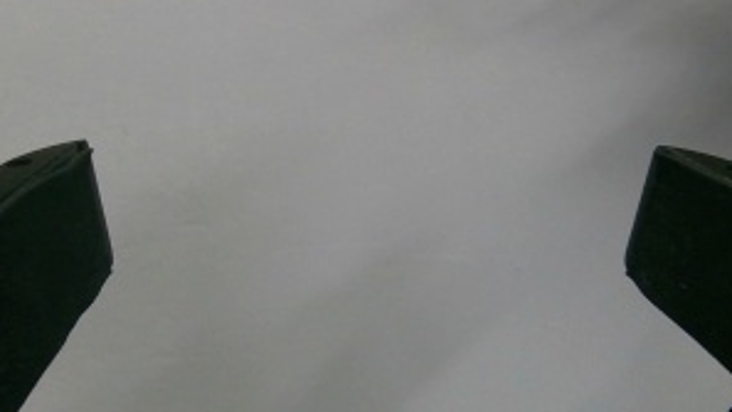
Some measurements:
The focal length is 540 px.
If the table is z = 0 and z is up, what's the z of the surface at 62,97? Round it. Its height is 0 centimeters.
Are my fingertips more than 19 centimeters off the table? No.
